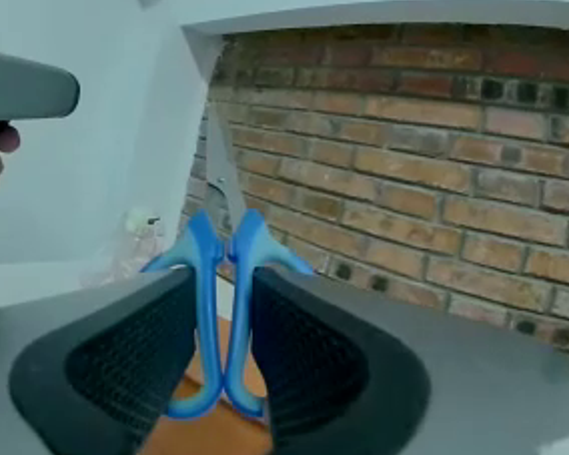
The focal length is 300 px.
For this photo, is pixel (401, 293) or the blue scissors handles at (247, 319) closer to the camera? In this photo, of pixel (401, 293) and the blue scissors handles at (247, 319), the one closer to the camera is the blue scissors handles at (247, 319).
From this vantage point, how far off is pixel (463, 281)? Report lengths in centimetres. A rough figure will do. The distance between the lens and pixel (463, 281) is 57 cm.
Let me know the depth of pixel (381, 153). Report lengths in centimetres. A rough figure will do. Along the camera's viewing axis, pixel (381, 153) is 61 cm out.
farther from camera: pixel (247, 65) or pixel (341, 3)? Seen from the camera, of pixel (247, 65) and pixel (341, 3) the further one is pixel (247, 65).
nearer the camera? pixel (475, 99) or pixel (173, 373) Pixel (475, 99) and pixel (173, 373) differ in depth, and the closer of them is pixel (173, 373).
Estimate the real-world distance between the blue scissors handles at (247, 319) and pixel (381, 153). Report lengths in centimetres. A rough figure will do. The actual distance between the blue scissors handles at (247, 319) and pixel (381, 153) is close to 57 cm.
